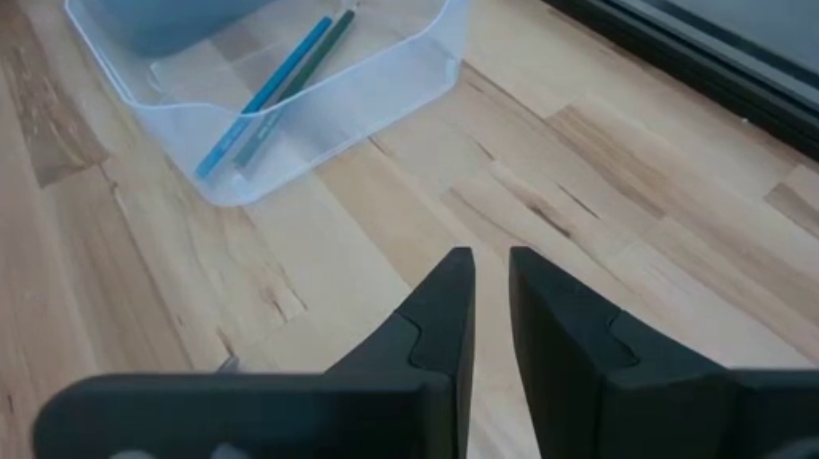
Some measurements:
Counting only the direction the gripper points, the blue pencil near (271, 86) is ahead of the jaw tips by 0.234 m.
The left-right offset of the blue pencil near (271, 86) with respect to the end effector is 0.120 m to the left.
